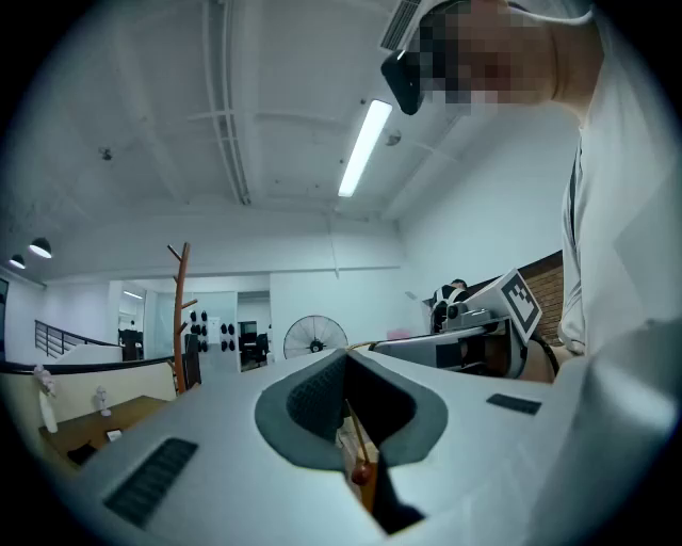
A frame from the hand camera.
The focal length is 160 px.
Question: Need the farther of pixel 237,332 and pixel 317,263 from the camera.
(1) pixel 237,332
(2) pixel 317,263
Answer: 1

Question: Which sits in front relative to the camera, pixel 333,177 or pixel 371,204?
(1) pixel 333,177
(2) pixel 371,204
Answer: 1

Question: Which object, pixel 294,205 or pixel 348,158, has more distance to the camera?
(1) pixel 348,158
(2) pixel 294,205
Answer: 2

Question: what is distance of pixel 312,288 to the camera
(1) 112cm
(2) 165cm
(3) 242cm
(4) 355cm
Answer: 3

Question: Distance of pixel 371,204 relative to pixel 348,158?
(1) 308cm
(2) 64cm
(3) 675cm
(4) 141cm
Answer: 4

